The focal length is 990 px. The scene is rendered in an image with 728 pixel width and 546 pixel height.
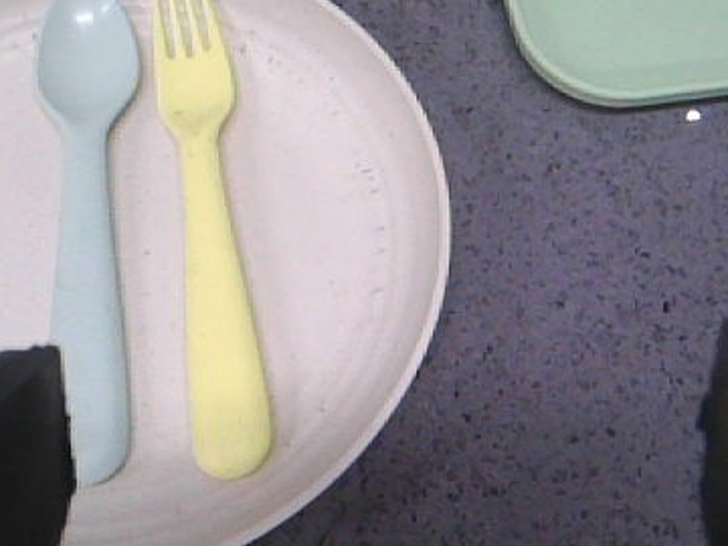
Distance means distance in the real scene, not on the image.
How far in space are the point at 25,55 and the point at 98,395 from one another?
0.398ft

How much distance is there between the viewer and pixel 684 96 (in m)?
0.327

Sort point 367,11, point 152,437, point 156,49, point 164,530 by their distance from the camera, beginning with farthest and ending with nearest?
point 367,11 > point 156,49 > point 152,437 > point 164,530

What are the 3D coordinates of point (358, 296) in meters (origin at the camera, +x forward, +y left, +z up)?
(0.301, 0.002, -0.007)

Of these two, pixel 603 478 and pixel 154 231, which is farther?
pixel 154 231

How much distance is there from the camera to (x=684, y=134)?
1.094 feet

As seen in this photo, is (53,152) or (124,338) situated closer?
(124,338)

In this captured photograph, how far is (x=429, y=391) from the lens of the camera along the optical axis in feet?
0.969

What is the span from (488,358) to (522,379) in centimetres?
1.2

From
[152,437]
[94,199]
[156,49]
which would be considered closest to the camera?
[152,437]

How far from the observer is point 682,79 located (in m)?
0.331

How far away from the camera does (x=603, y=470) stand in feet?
0.942

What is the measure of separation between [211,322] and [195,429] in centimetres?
3.0

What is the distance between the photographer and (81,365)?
0.930 ft

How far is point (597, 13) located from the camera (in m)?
0.349

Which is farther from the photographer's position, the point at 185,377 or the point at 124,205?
the point at 124,205

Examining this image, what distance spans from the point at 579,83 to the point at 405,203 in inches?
2.95

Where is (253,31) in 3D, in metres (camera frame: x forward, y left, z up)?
(0.330, 0.037, 0.082)

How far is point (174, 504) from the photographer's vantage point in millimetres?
271

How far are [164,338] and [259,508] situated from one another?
62mm

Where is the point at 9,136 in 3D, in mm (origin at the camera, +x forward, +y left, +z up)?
(318, 114, 44)

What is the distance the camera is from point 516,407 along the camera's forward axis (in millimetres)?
294

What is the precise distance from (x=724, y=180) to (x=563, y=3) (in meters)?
0.086
